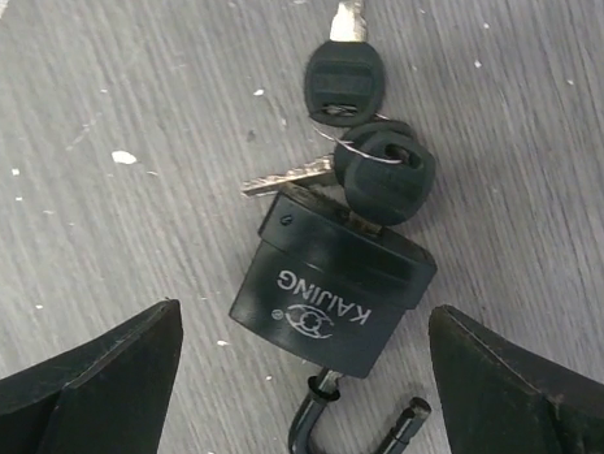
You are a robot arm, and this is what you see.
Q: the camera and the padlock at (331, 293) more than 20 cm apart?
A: Nope.
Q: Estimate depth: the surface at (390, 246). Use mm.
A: 158 mm.
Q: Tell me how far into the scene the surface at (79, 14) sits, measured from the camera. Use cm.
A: 18.7 cm.
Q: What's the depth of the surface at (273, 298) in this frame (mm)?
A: 164 mm.
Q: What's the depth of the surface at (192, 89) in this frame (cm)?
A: 18.5 cm.
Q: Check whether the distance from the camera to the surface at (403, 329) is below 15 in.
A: Yep.
